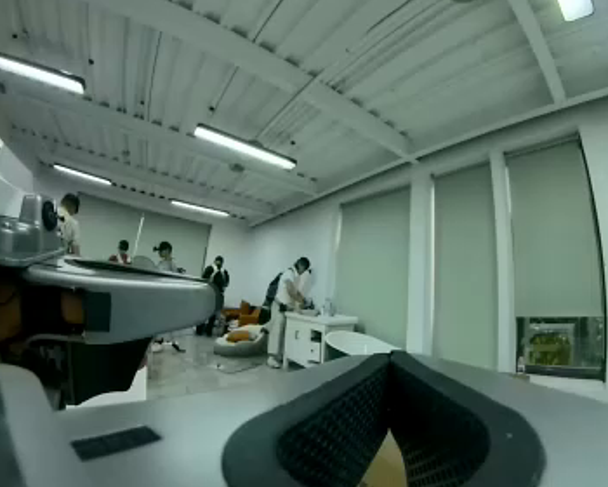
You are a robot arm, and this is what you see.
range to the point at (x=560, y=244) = 1.43 m
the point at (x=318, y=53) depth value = 1.80 m
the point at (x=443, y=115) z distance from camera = 2.14 m
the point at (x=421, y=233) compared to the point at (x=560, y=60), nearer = the point at (x=560, y=60)
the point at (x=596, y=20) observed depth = 0.64 m
